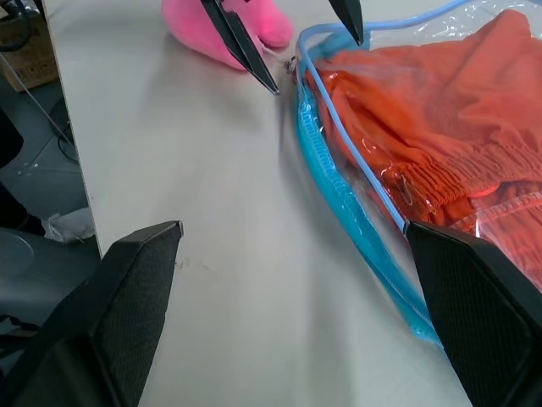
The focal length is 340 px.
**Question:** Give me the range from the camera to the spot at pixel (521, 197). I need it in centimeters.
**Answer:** 16.3

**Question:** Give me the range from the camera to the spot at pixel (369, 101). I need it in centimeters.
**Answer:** 21.4

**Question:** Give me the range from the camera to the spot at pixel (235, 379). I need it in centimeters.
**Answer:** 14.1

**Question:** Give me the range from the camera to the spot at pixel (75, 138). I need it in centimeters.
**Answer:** 24.0

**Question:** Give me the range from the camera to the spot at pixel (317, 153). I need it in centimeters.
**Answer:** 20.0

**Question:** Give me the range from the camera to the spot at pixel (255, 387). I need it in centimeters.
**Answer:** 13.9

